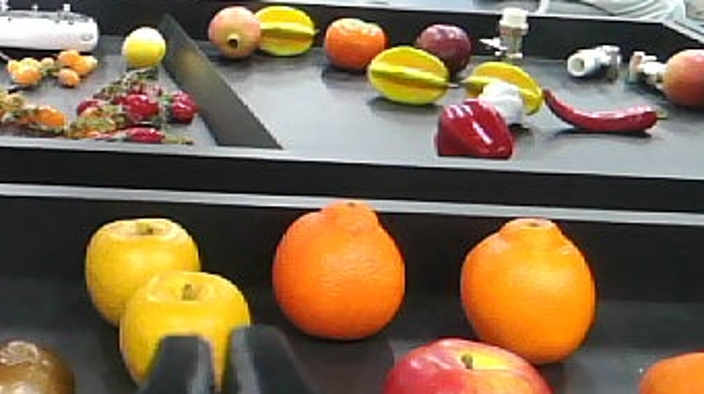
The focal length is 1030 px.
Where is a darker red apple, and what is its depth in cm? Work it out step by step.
Location: (442, 42)
Opposite edges: (425, 27), (468, 59)
Span in the image = √((468 - 425)² + (59 - 27)²) = 54 px
Physical span ≈ 7.7 cm
Depth = focal length × physical span / span in the image = 1030 × 7.7 / 54 = 146.9 cm
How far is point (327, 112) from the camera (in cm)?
127.9
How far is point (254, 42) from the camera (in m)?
1.488
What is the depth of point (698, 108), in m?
1.429
